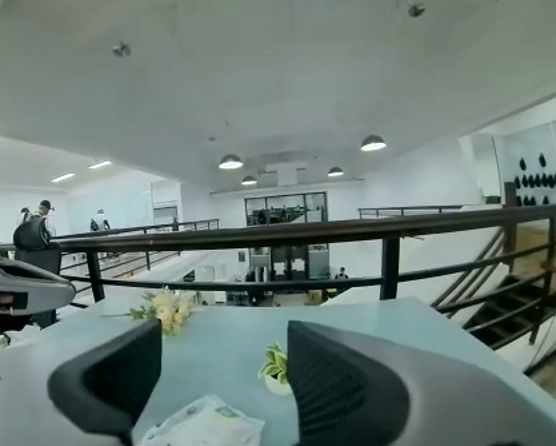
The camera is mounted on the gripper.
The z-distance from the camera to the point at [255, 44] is 7.7 feet.
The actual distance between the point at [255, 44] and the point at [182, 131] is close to 9.0 feet.
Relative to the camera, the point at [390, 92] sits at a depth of 12.3 feet.
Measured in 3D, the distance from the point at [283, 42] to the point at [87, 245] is 11.1 feet.
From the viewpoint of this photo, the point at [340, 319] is 1.8 feet away.
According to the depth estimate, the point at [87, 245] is 2.3 feet from the camera.
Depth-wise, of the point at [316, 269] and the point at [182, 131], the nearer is the point at [182, 131].
